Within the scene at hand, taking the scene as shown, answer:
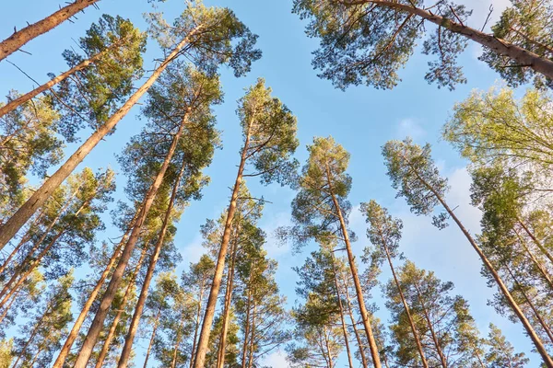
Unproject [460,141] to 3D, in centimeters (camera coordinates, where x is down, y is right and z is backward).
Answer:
(-185, 795, -1099)

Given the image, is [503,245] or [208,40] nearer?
[208,40]

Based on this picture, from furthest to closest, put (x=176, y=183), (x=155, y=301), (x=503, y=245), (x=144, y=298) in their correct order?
(x=155, y=301), (x=503, y=245), (x=176, y=183), (x=144, y=298)

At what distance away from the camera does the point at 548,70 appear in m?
4.48

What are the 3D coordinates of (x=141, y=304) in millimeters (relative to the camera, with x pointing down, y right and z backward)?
(4101, -4604, -8672)

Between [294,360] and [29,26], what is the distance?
856 inches

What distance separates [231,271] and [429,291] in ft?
42.2

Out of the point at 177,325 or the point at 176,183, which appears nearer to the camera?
the point at 176,183

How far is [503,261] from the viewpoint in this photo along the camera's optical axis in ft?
47.4

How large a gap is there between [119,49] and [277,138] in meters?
7.92

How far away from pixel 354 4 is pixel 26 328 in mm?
31227

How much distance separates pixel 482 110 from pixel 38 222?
24374mm

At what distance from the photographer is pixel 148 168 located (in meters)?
12.8

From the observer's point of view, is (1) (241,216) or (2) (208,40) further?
(1) (241,216)

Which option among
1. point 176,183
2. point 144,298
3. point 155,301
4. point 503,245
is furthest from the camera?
point 155,301

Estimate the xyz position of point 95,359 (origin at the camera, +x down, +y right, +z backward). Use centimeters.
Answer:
(1463, -1509, -2119)

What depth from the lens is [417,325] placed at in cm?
1608

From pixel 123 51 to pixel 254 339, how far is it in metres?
17.3

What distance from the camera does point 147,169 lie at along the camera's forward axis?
12.7 metres

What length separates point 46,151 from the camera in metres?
14.0

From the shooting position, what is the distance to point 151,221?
14250mm

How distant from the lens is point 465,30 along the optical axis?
632cm

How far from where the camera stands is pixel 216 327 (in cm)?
1734
